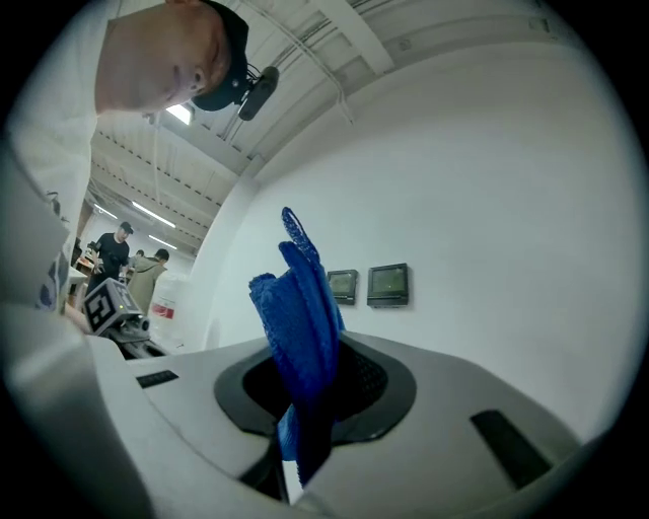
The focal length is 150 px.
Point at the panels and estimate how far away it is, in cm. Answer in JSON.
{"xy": [386, 284], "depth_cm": 30.7}
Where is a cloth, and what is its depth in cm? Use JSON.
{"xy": [302, 324], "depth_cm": 7.3}
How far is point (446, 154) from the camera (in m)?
0.32
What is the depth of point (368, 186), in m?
0.48
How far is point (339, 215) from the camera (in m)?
0.52
